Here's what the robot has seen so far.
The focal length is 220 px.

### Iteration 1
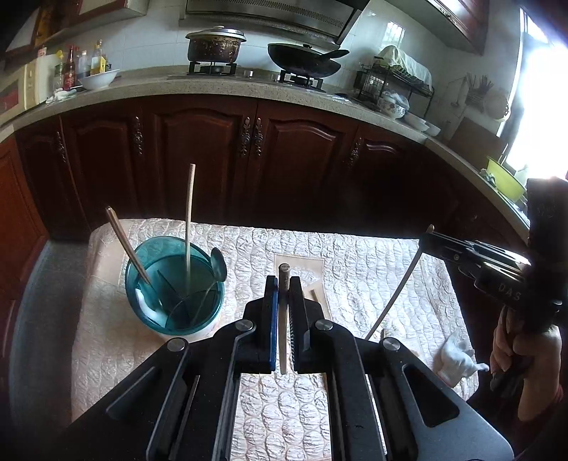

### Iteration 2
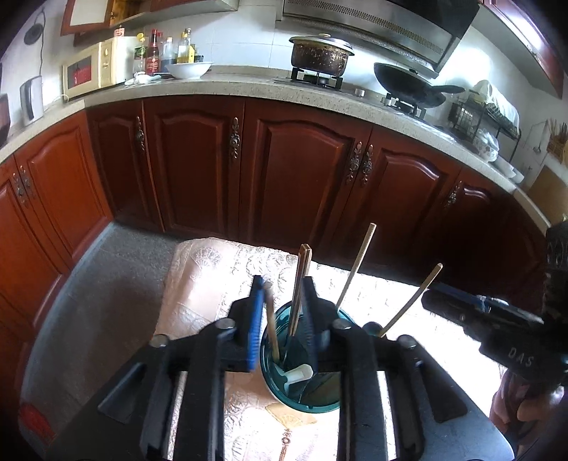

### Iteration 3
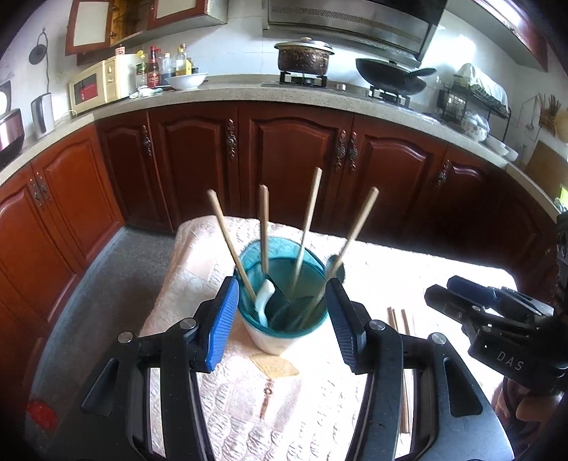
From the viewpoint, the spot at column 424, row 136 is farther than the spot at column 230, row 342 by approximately 32cm.
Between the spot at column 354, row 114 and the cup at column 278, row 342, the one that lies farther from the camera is the spot at column 354, row 114.
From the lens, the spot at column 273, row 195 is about 90cm away.
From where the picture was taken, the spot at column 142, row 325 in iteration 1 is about 28cm away.
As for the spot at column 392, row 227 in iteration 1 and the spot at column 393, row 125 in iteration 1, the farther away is the spot at column 392, row 227 in iteration 1.
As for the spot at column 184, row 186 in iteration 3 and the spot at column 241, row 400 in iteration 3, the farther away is the spot at column 184, row 186 in iteration 3.
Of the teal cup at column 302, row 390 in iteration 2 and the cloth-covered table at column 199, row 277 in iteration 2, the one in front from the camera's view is the teal cup.
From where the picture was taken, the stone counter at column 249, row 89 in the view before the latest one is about 54cm away.
